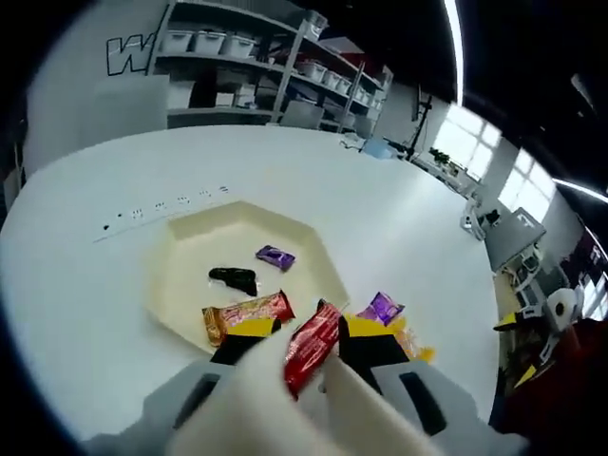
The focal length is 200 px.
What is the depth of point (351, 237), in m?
0.34
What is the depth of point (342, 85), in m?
2.51
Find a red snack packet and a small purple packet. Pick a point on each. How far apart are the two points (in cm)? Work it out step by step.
Red snack packet: pixel (313, 349), depth ≈ 9.9 cm
Small purple packet: pixel (275, 256), depth ≈ 23.4 cm
Gap across the image ≈ 5.4 cm
Depth gap = 23.4 - 9.9 = 13.5 cm
Total distance = √(gap across the image² + depth gap²) = √(5.4² + 13.5²) = 14.5 cm
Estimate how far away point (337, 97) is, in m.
3.01
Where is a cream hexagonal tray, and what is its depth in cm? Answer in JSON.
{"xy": [180, 275], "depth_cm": 17.7}
